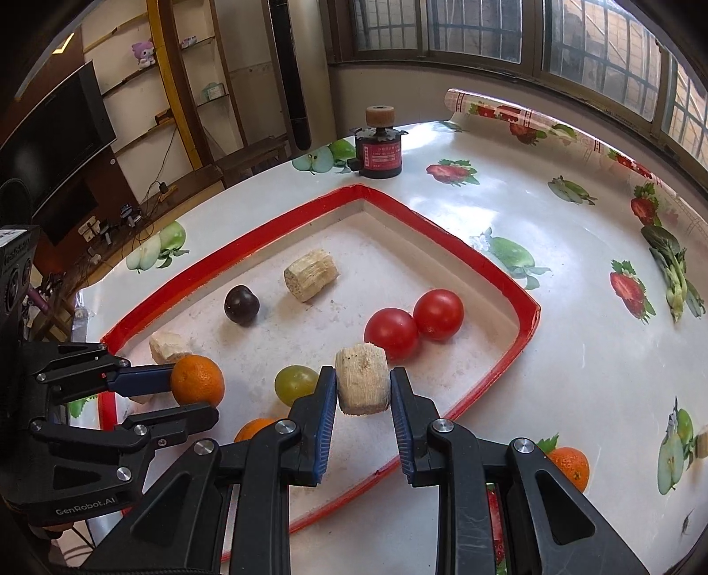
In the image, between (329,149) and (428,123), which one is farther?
(428,123)

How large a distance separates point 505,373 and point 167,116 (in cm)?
212.1

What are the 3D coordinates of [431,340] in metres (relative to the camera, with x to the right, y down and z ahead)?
(0.045, 0.023, 0.172)

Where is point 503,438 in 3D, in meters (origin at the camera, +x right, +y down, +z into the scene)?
(0.084, 0.078, 0.130)

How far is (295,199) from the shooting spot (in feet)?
0.975

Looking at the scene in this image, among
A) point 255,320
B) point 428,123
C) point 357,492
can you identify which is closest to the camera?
point 357,492

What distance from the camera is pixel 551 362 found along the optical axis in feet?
0.502

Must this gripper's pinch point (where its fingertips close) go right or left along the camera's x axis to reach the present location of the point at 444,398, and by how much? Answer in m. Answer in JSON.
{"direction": "right", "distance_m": 0.048}

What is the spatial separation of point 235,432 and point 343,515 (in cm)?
8.2

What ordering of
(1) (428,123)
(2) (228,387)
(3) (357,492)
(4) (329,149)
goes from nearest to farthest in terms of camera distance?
(3) (357,492), (2) (228,387), (4) (329,149), (1) (428,123)

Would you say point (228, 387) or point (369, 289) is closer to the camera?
point (228, 387)

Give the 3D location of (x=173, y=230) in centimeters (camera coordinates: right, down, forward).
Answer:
(-22.9, -9.0, 26.5)

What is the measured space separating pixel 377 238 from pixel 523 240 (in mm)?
145

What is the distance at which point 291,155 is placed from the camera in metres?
1.740

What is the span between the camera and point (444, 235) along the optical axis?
0.640ft

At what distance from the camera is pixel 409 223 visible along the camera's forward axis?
0.219 m

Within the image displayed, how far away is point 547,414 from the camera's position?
133mm

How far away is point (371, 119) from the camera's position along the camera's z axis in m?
0.258

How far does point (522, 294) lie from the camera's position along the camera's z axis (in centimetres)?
15.4

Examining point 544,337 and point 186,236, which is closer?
point 544,337

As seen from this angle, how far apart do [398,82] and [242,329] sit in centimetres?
167.4

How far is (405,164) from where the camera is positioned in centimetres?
33.6

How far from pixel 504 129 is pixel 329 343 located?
0.500 metres

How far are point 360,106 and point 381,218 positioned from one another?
5.897 feet

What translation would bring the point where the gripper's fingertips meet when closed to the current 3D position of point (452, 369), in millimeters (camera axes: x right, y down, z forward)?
(55, 4, 30)

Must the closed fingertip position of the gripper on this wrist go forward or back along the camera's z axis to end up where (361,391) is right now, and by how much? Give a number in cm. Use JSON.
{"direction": "back", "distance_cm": 2.1}

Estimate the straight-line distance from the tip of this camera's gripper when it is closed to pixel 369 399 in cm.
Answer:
2.2
